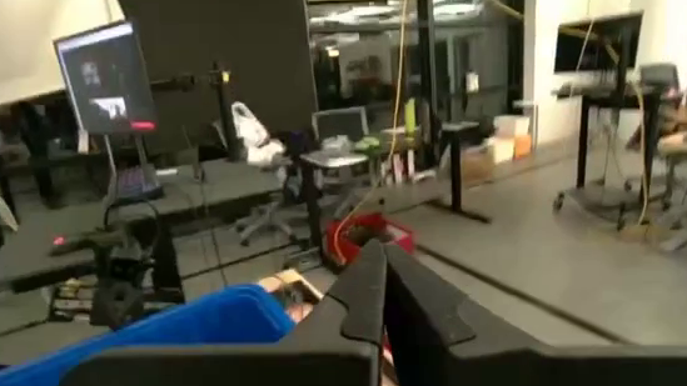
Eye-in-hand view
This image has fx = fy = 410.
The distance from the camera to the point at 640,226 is 294 centimeters.
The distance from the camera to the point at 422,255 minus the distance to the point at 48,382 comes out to 232 centimeters.
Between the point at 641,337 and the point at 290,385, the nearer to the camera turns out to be the point at 290,385.
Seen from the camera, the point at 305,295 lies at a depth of 96 centimeters.
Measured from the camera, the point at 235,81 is 334 centimeters away.
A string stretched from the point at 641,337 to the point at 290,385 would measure 240 centimeters.
